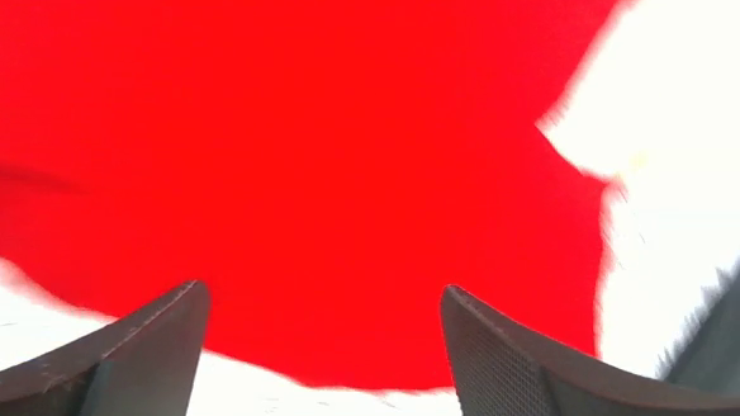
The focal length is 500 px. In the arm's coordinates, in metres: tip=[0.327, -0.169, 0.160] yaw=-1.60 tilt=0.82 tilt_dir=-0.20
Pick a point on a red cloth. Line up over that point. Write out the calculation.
Red cloth: pixel (279, 114)
Where the gripper would land: (278, 246)
Gap right in the image ≈ 0.001 m
Gap up in the image ≈ 0.075 m
Image right, in the arm's axes = (cos(yaw), sin(yaw)) = (cos(-1.60), sin(-1.60)) = (-0.029, -1.000)
Image up, in the arm's axes = (-sin(yaw), cos(yaw)) = (1.000, -0.029)
Move = gap right · image right + gap up · image up = 0.001 · (-0.029, -1.000) + 0.075 · (1.000, -0.029) = (0.075, -0.003) m
Target = tip + move = (0.327, -0.169) + (0.075, -0.003) = (0.402, -0.172) m
Length of the move = √(0.075² + (-0.003)²) = 0.075 m
Lined up already (within 0.02 m)? 0.075 ≥ 0.02, so no
